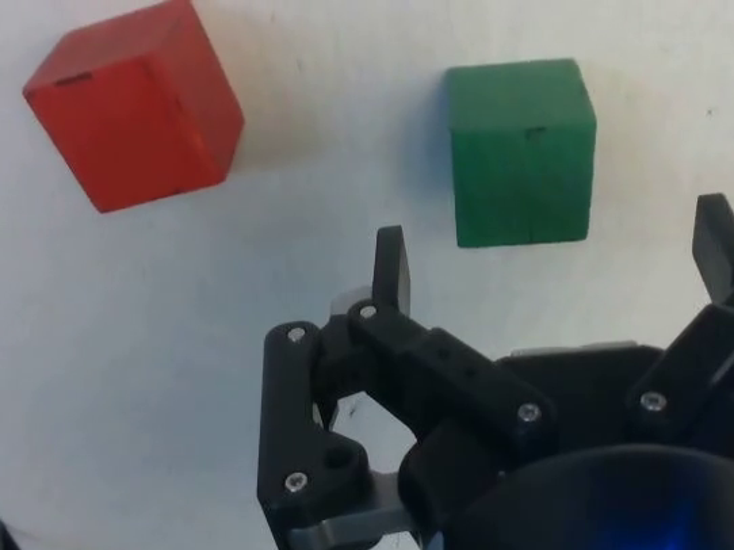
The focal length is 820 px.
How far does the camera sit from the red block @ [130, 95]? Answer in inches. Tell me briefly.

The red block @ [130, 95] sits 10.4 in from the camera.

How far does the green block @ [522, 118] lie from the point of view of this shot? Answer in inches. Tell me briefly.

Seen from the camera, the green block @ [522, 118] lies at a depth of 11.0 in.

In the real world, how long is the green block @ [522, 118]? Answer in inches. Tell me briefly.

The actual length of the green block @ [522, 118] is close to 2.7 in.

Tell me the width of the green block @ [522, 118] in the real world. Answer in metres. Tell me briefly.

The true width of the green block @ [522, 118] is 0.048 m.

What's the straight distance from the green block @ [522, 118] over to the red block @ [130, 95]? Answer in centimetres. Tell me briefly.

The red block @ [130, 95] lies at a distance from the green block @ [522, 118] of about 12.7 cm.

